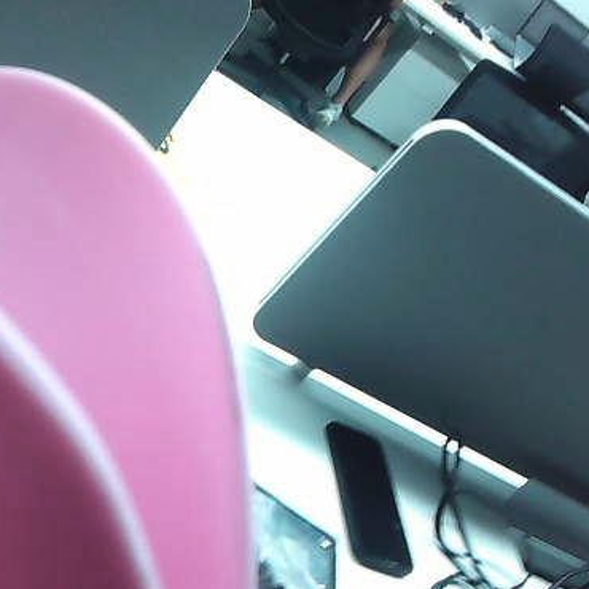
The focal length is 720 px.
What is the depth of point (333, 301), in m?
0.80
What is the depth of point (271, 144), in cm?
131.1
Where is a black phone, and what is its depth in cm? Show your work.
Position in the image: (370, 497)
Edge pixels: (347, 426), (386, 574)
Apparent span = √((386 − 347)² + (574 − 426)²) = 153 px
Real span ≈ 16.6 cm
Depth = focal length × real span ÷ apparent span = 720 × 16.6 ÷ 153 = 78.1 cm
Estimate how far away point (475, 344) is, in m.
0.82
